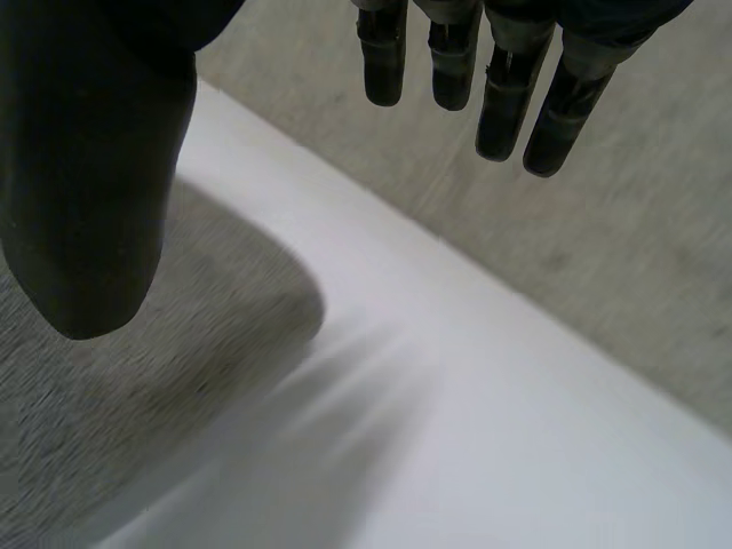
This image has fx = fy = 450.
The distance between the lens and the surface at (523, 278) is 64.1 centimetres.
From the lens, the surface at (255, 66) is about 78.8 centimetres away.
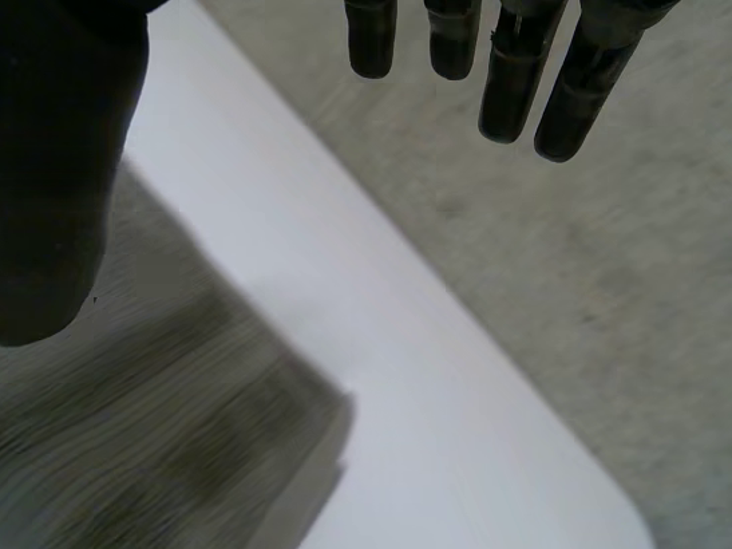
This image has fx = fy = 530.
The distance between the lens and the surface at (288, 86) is 68.1 centimetres.
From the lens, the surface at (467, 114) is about 60.8 centimetres away.
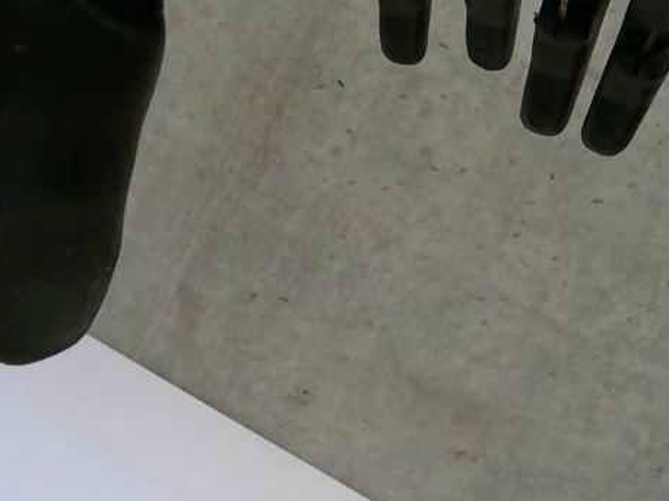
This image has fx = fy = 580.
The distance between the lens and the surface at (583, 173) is 62.5 centimetres.
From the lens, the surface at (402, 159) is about 66.7 centimetres away.
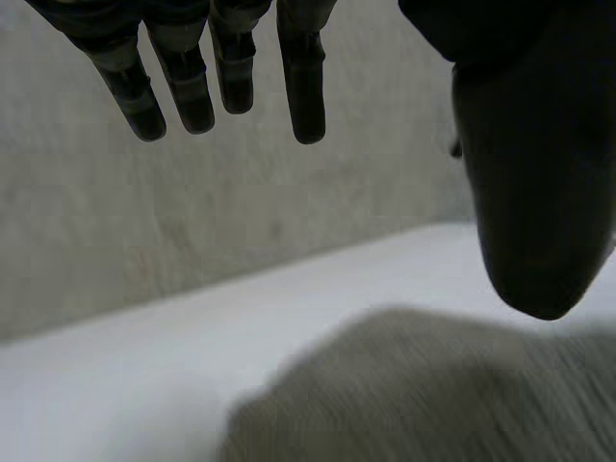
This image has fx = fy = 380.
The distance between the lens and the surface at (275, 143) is 70.2 centimetres.
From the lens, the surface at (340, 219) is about 78.9 centimetres away.
